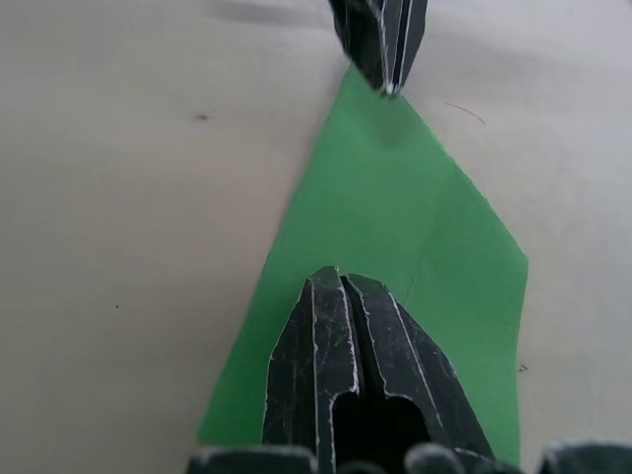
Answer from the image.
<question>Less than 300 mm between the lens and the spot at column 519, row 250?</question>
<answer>yes</answer>
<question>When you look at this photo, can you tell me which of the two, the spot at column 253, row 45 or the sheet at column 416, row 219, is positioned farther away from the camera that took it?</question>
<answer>spot at column 253, row 45</answer>
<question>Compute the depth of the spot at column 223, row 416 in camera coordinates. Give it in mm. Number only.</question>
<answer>82</answer>
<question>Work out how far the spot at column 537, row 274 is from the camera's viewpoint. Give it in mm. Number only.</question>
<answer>129</answer>
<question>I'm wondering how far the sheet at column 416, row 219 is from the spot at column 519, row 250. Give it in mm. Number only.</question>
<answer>40</answer>
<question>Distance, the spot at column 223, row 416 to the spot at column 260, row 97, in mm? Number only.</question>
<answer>99</answer>
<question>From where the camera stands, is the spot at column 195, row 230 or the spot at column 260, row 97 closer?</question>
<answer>spot at column 195, row 230</answer>
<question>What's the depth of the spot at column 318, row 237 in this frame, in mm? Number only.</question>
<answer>109</answer>
